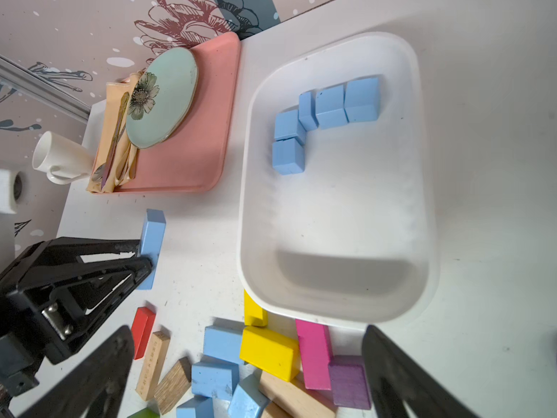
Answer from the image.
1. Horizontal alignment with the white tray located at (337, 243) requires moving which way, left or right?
From what I can see, right.
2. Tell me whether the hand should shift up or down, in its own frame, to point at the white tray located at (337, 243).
It's down in the gripper's frame.
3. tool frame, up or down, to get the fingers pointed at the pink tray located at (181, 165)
Go down.
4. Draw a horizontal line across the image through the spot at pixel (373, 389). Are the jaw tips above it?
Yes.
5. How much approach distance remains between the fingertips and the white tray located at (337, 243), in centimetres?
It's 14.9 centimetres.
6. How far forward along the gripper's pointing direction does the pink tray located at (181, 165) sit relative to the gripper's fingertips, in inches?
13.1 inches from the fingertips.
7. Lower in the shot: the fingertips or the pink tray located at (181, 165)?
In the shot, the fingertips appear lower than the pink tray located at (181, 165).
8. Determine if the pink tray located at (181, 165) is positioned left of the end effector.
yes
